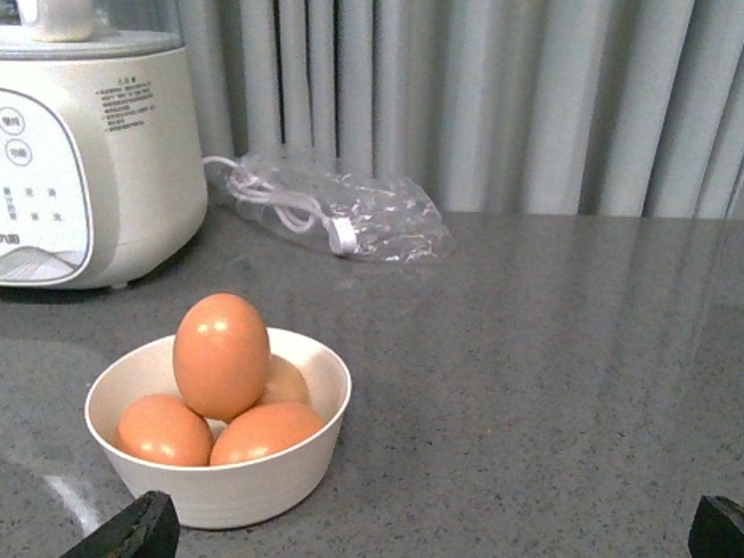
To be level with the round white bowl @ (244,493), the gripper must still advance 12.2 cm.
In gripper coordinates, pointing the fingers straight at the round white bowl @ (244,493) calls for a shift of 6.0 cm to the left and 10.3 cm down.
